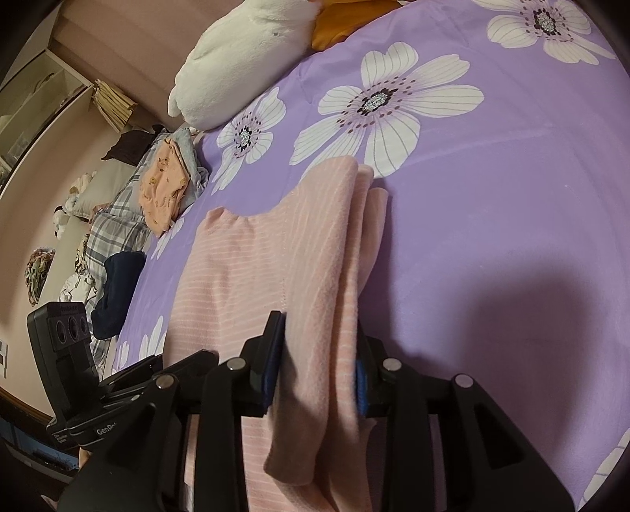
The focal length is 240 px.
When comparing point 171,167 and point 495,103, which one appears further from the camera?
point 171,167

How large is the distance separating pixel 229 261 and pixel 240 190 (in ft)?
0.62

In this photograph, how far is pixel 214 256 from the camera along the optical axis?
0.19 meters

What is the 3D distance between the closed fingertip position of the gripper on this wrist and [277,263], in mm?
50

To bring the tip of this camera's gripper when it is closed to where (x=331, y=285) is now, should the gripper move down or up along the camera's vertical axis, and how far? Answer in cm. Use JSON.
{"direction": "up", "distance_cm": 2.5}

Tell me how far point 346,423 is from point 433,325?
0.06 m

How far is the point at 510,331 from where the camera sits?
0.247 ft

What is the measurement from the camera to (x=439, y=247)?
117 millimetres

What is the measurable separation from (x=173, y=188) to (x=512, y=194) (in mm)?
641

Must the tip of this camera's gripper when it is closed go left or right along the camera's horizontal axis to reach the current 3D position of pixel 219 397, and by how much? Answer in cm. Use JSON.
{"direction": "left", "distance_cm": 3.0}

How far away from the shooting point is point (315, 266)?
10.6 cm

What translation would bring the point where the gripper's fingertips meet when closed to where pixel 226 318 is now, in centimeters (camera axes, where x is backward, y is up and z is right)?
(-3.3, -0.7, -6.5)

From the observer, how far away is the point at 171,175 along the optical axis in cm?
51.2

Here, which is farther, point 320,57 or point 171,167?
point 171,167

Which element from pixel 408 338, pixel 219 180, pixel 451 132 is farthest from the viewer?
pixel 219 180

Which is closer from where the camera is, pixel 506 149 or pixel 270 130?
pixel 506 149

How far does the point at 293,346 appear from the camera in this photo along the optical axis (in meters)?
0.09

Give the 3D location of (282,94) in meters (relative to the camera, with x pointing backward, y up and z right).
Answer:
(-0.346, 0.282, -0.059)

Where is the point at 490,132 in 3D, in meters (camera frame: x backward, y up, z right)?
(-0.121, 0.089, 0.122)

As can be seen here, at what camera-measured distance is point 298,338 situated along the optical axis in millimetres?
93

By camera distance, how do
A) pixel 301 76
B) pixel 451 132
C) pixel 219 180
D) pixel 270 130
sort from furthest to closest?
pixel 219 180 > pixel 270 130 > pixel 301 76 > pixel 451 132

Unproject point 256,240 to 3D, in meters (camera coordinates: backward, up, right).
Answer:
(-0.184, 0.013, -0.047)

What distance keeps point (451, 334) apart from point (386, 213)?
0.09m

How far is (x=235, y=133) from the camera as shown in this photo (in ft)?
1.47

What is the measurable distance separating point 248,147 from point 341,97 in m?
0.22

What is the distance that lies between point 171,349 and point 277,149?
29.2 centimetres

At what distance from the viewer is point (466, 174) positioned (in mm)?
123
